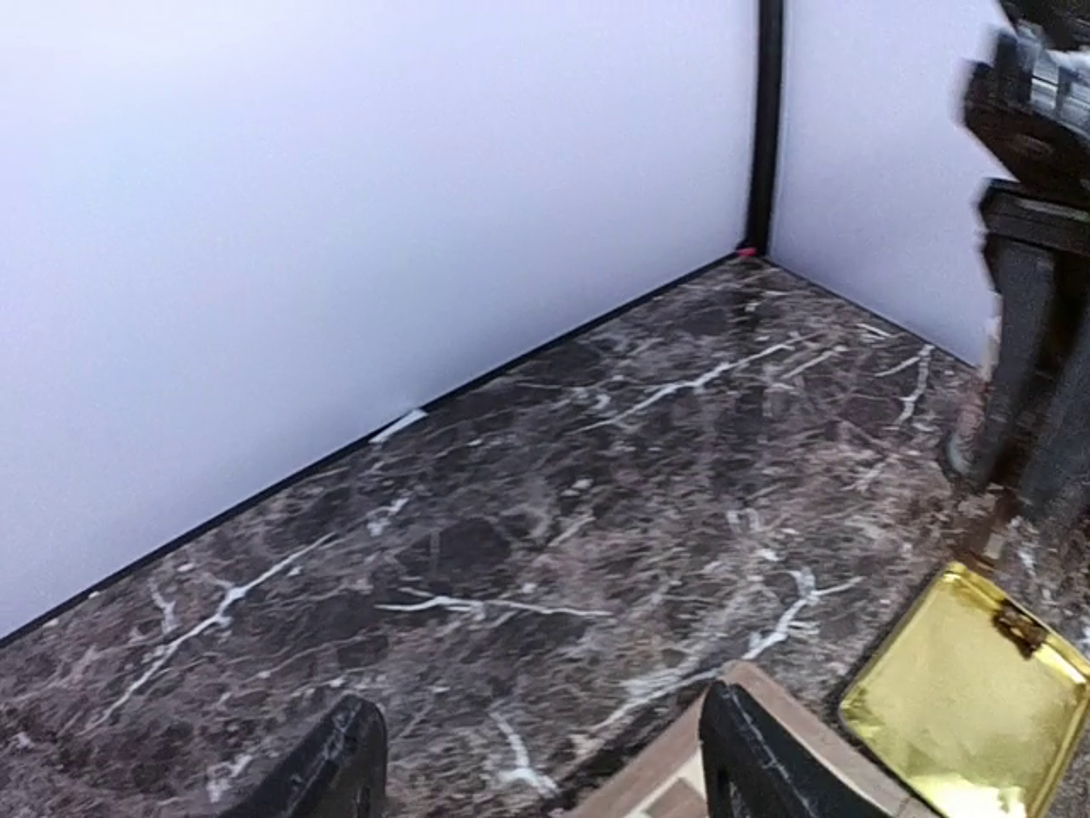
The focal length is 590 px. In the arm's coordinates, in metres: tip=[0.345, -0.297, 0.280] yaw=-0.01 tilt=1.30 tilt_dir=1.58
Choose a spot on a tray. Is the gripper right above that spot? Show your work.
Tray: pixel (971, 699)
Going straight down, the gripper lands: below the picture
Error right in the picture ≈ 0.278 m
Error up in the picture ≈ 0.060 m
Picture right, in the arm's axes = (cos(yaw), sin(yaw)) = (cos(-0.01), sin(-0.01)) = (1.000, -0.010)
Picture up, in the arm's axes = (-sin(yaw), cos(yaw)) = (0.010, 1.000)
Move = error right × picture right + error up × picture up = 0.278 × (1.000, -0.010) + 0.060 × (0.010, 1.000) = (0.279, 0.057) m
Goal = tip + move = (0.345, -0.297) + (0.279, 0.057) = (0.624, -0.240) m
Length of the move = √(0.279² + 0.057²) = 0.285 m
Lined up (within 0.02 m)? 0.285 ≥ 0.02, so no
